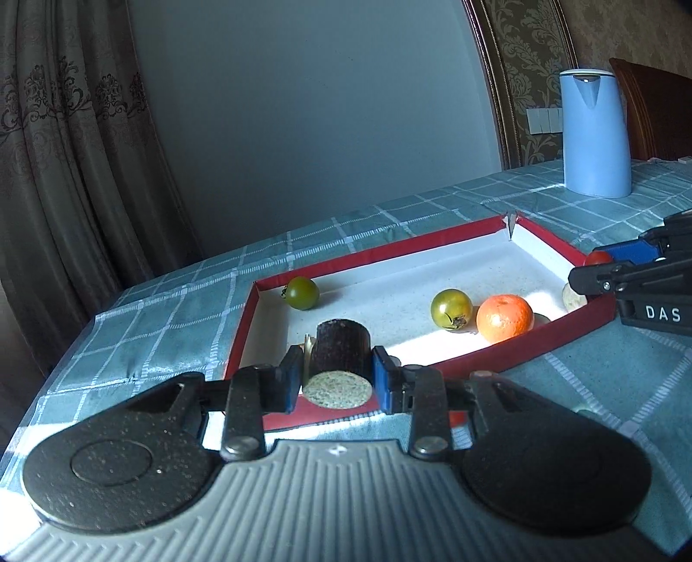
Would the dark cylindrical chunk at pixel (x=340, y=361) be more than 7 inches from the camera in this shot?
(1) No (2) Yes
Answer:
(1) No
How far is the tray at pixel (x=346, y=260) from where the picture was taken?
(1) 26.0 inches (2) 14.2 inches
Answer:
(2) 14.2 inches
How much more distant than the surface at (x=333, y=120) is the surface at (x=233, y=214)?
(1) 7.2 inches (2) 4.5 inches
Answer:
(1) 7.2 inches
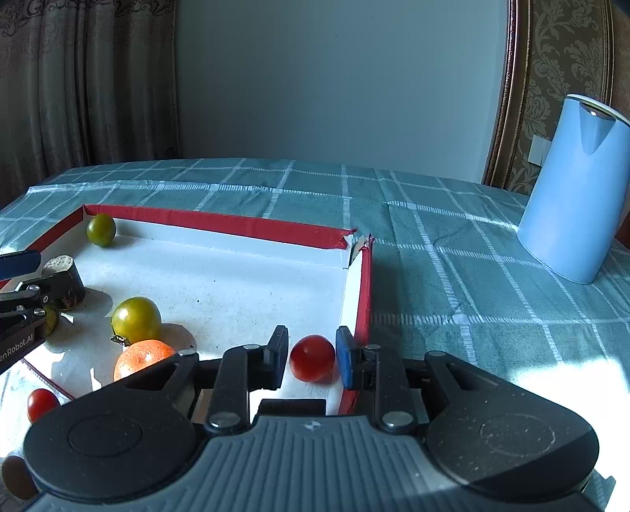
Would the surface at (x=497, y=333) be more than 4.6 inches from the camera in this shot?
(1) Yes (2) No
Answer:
(1) Yes
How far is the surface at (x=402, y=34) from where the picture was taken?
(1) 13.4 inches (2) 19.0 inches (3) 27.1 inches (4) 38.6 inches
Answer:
(3) 27.1 inches
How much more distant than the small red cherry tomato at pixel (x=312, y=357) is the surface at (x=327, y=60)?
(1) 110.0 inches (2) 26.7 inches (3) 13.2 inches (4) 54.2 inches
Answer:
(2) 26.7 inches
